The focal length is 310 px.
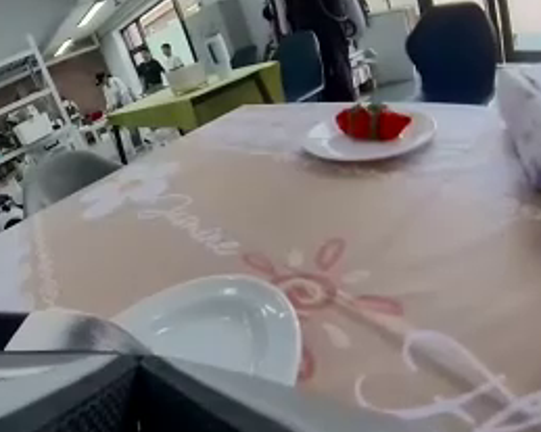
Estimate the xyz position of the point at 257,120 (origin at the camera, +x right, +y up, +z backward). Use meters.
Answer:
(-0.017, 0.171, -0.566)

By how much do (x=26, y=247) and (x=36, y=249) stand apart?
0.097ft

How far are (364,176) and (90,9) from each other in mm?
5022

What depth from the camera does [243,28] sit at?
421.8 centimetres

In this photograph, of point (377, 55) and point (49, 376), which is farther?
point (377, 55)

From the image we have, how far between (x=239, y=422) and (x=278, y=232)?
0.20 meters

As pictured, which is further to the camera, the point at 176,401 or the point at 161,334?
the point at 161,334

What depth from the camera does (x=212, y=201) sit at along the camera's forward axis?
1.117ft

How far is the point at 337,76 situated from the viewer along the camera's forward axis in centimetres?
249.5

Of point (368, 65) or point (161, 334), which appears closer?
point (161, 334)

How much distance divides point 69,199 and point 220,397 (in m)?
0.50

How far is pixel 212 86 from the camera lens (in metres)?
1.41

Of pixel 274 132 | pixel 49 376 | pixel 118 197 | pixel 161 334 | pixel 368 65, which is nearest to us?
pixel 49 376

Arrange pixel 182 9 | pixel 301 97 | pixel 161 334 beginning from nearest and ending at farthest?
pixel 161 334
pixel 301 97
pixel 182 9

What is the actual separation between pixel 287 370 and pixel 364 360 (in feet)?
0.14

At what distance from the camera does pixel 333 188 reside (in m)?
0.31

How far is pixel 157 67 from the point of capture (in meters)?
4.16

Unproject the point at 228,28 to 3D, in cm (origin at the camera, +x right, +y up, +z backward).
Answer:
(-42.8, 262.7, -406.4)

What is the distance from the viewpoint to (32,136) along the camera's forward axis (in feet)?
7.16

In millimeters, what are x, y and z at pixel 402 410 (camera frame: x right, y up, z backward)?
(64, -85, -138)

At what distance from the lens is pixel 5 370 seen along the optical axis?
7.7 cm

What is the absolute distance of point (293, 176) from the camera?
0.35m

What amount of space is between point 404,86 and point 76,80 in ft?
13.84
